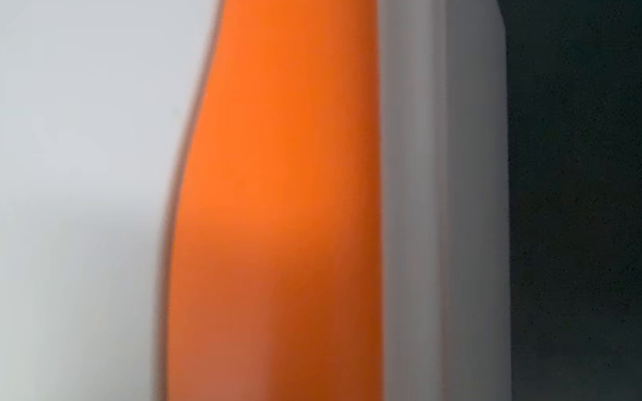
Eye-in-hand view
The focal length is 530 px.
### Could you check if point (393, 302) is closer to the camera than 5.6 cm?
No.

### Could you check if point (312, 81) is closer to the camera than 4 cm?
No.

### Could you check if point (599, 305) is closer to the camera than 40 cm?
Yes.

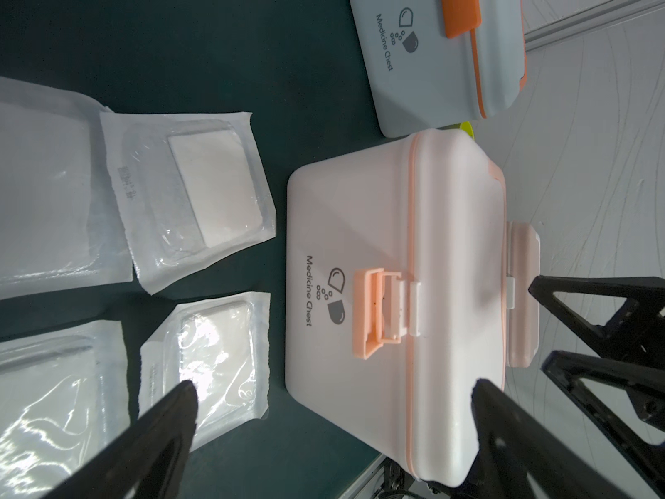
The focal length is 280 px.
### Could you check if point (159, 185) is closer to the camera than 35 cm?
Yes.

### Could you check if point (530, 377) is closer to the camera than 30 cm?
No.

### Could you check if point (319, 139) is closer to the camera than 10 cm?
No.

